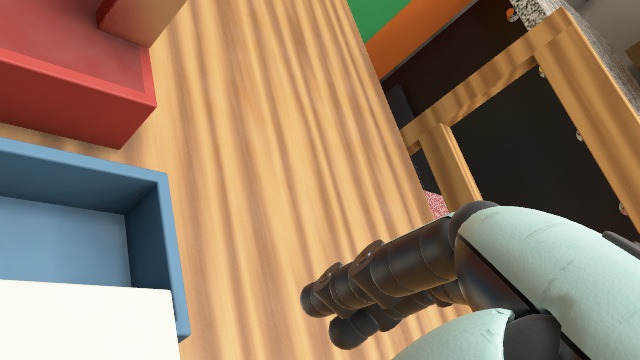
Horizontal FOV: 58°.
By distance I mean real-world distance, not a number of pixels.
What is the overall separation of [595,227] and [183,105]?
1200 mm

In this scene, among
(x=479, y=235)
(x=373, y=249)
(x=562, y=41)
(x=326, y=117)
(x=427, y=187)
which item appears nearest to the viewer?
(x=479, y=235)

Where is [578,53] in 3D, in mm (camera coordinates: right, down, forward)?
(368, -180, 820)

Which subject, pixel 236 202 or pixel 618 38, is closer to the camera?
pixel 236 202

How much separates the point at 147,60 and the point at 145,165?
8.7 centimetres

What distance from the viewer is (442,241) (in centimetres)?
12.4

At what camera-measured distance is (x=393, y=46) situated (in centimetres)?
183.4

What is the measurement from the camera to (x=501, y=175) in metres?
1.628

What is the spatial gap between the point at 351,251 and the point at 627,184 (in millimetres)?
389

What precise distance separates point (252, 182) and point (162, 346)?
26.4cm

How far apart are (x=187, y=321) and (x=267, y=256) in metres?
0.175

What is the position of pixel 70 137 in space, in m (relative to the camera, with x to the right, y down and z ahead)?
(-0.192, -0.033, 0.443)

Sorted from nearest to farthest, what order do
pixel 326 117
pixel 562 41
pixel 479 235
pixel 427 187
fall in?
pixel 479 235, pixel 326 117, pixel 562 41, pixel 427 187

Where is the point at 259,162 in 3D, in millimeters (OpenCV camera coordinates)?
(-62, -18, 591)

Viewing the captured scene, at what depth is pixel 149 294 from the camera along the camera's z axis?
33.1 cm

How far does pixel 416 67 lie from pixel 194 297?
160.7 cm

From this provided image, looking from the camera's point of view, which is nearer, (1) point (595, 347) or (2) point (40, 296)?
(1) point (595, 347)

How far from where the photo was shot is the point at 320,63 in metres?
0.806

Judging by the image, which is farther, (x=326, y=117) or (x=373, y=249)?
(x=326, y=117)

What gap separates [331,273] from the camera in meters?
0.169

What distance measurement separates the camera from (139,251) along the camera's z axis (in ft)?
1.303

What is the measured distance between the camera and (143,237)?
1.302ft

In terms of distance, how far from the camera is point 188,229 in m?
0.478
